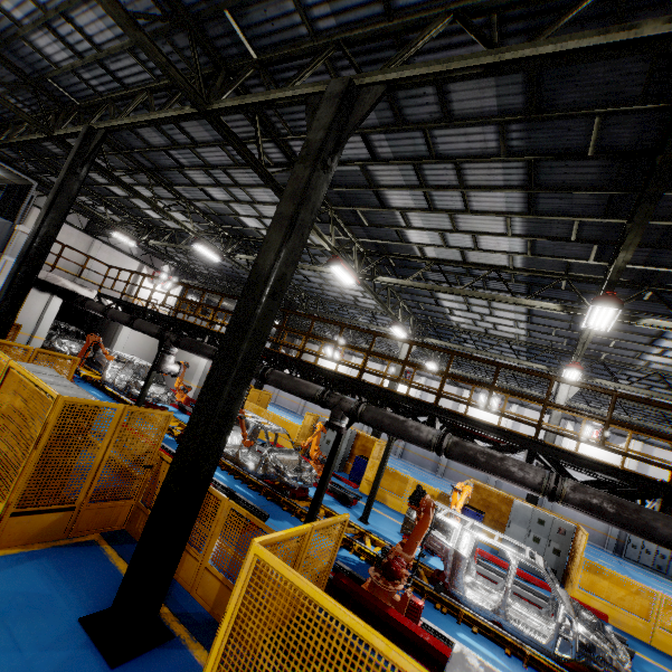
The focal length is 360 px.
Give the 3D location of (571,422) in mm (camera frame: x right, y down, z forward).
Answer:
(18296, 6727, 27978)

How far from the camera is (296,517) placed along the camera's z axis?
10.1m

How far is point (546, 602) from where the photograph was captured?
10028mm

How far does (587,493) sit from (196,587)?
6525 millimetres

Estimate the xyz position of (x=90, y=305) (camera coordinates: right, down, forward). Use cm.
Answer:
(-1055, -127, 1517)

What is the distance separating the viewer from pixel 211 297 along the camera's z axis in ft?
90.2

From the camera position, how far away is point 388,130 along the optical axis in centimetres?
752

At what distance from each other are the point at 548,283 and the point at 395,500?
10160 mm

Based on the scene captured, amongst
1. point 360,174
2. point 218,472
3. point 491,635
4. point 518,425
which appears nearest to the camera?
point 491,635

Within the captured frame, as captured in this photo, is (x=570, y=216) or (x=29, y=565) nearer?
(x=29, y=565)

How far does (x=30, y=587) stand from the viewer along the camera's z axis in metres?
4.44

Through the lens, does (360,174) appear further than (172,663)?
Yes

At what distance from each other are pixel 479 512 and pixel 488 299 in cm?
881

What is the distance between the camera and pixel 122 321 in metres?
13.8

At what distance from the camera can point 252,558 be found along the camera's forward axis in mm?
2971

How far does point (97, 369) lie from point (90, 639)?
20.5 m

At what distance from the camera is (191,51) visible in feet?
22.5

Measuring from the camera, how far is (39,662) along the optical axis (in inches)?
142

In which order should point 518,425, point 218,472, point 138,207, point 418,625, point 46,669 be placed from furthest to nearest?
point 518,425, point 138,207, point 218,472, point 418,625, point 46,669

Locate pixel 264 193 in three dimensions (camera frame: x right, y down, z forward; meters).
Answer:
(-2.48, -4.87, 12.39)

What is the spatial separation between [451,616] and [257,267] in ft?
27.8

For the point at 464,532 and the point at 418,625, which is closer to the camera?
the point at 418,625

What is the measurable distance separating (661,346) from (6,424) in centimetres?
1814
